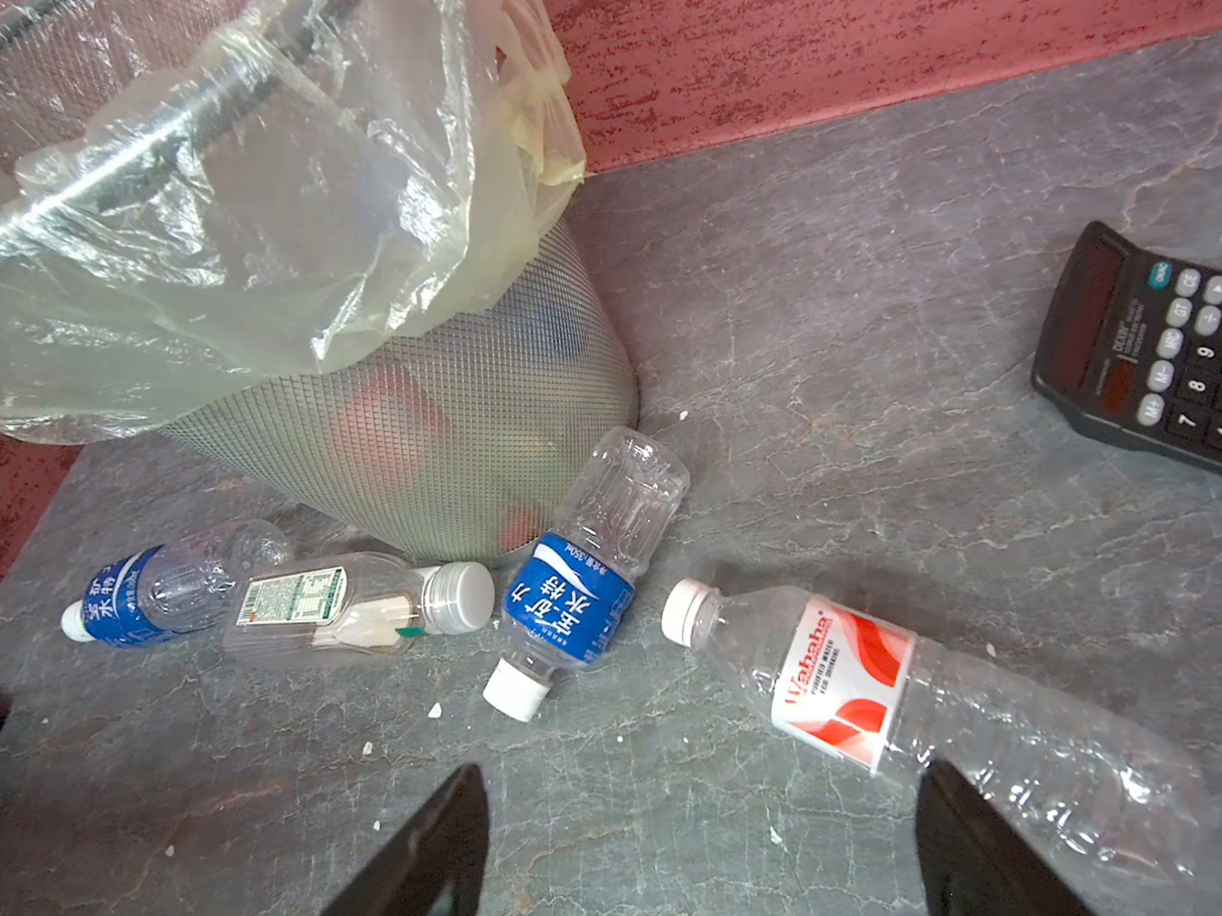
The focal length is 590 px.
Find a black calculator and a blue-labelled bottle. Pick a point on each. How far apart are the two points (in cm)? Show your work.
Black calculator: at (1198, 364), depth ≈ 31.2 cm
Blue-labelled bottle: at (568, 599), depth ≈ 31.0 cm
Difference across the image ≈ 35.6 cm
Depth difference = 31.2 - 31.0 = 0.2 cm
Distance = √(difference across the image² + depth difference²) = √(35.6² + 0.2²) = 35.6 cm
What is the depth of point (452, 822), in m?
0.084
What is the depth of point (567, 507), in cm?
34.1
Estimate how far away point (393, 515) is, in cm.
32.2
